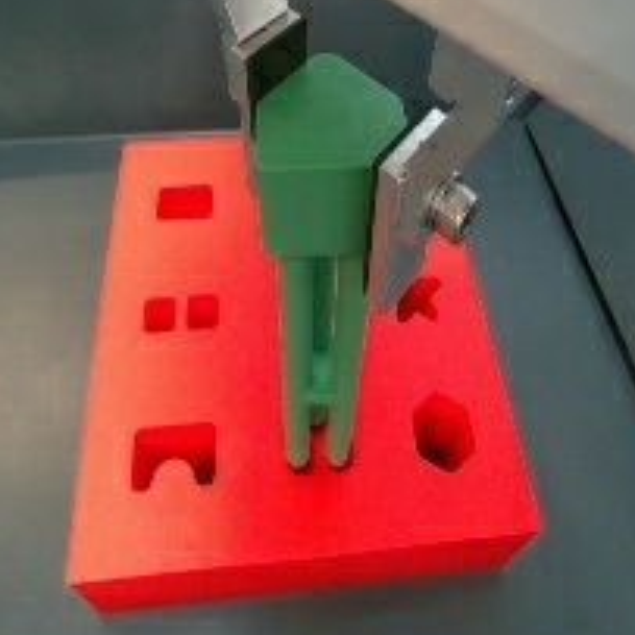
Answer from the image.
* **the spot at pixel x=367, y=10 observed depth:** 38.9 cm.
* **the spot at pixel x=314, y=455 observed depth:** 25.0 cm.
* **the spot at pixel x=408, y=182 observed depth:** 10.8 cm.
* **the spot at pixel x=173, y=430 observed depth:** 25.3 cm.
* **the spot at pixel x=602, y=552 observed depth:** 29.0 cm.
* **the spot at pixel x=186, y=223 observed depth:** 31.4 cm.
